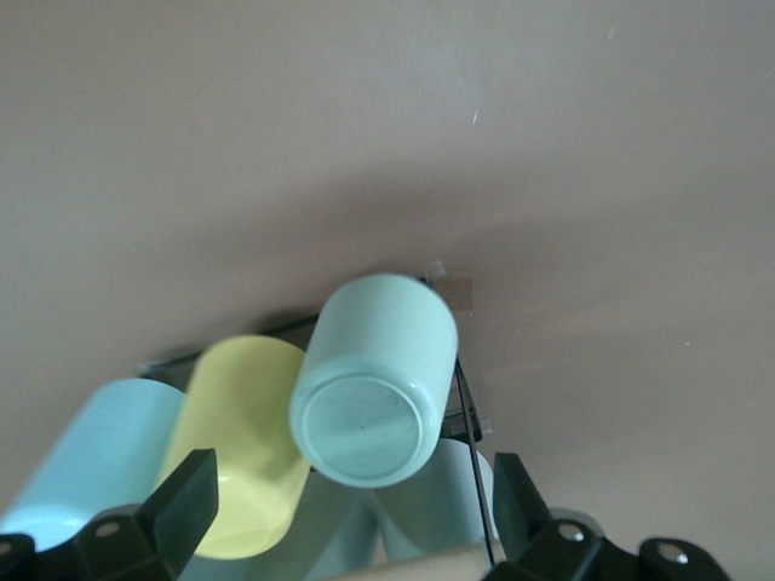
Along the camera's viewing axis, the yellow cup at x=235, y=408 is 0.207 meters out.
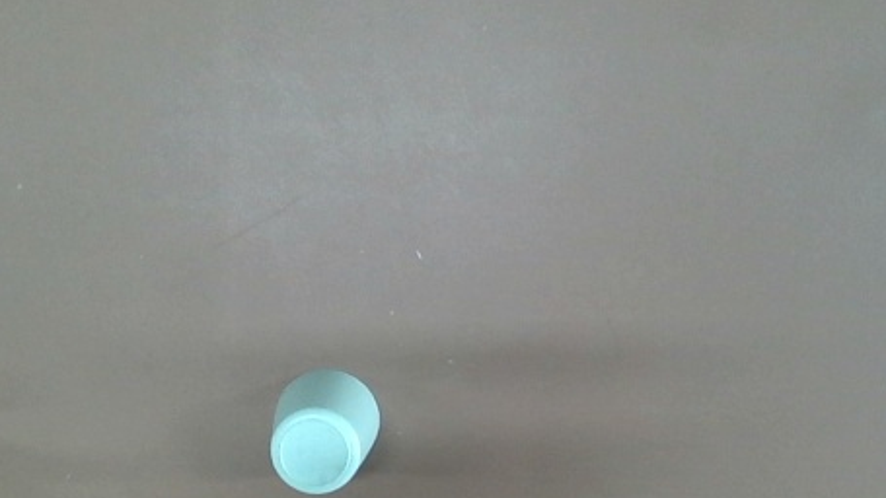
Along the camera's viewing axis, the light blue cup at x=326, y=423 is 0.462 meters out.
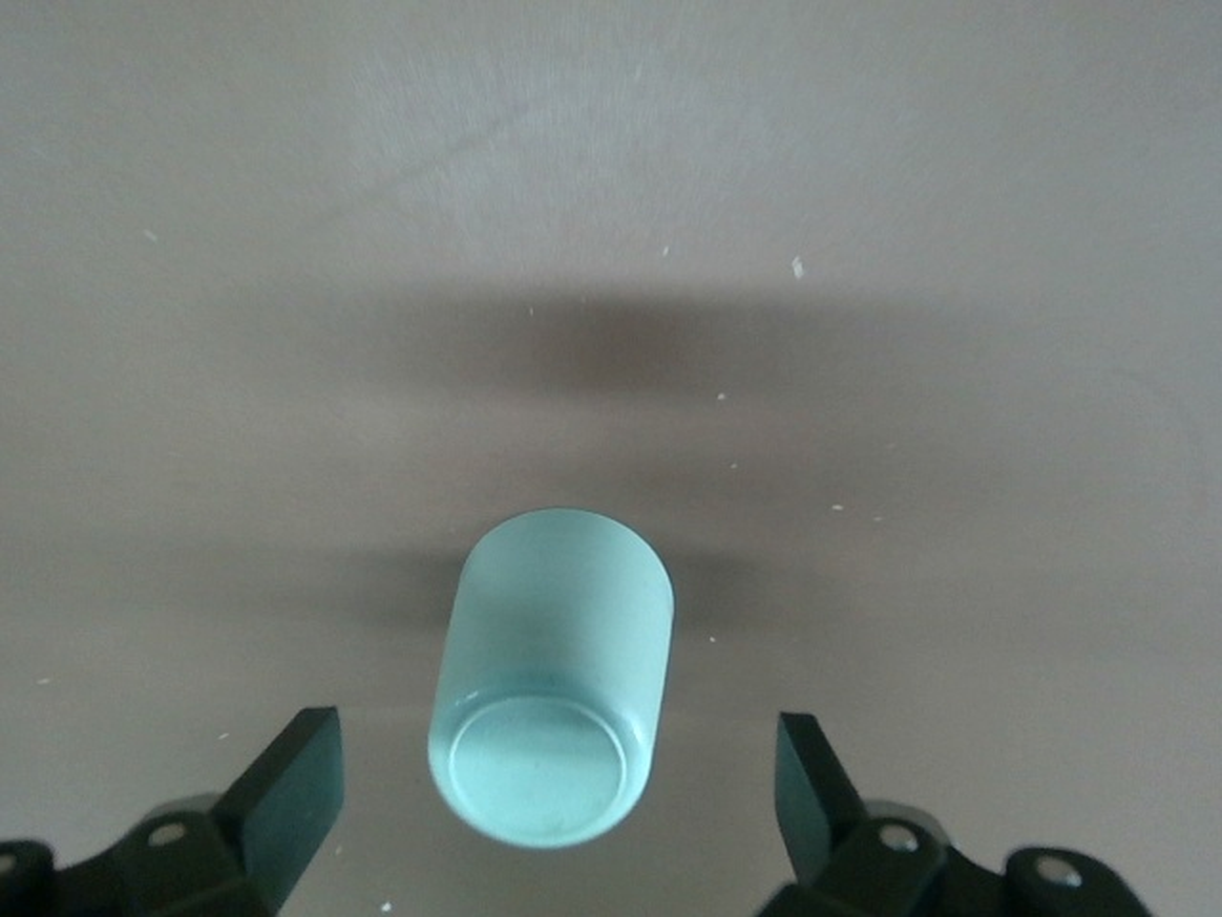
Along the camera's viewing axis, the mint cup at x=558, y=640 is 0.180 meters out.
